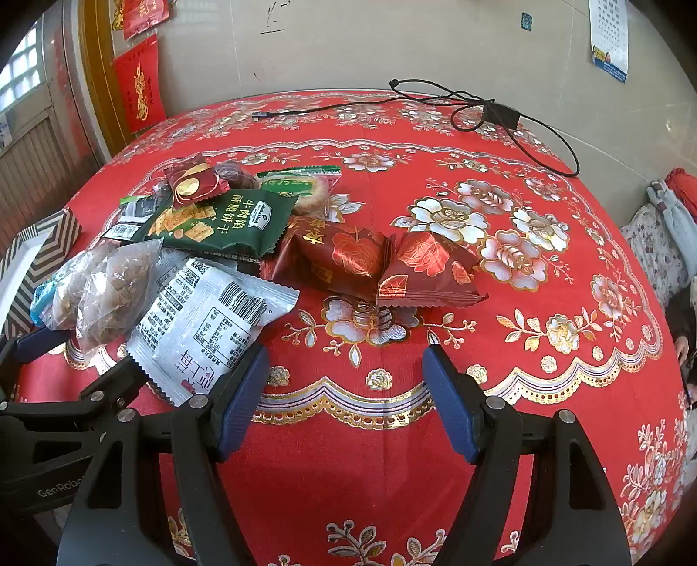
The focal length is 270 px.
Question: Roughly how far is the white packet near (204,322) from the adapter near (500,113) in the actual scene? Tell me briefly.
Answer: Estimated: 52 cm.

Question: The white packet near (204,322): less than 5 cm from camera?
Answer: No.

Question: Let me know the depth of the adapter near (500,113). Tell me briefly.
Answer: Its depth is about 34 cm.

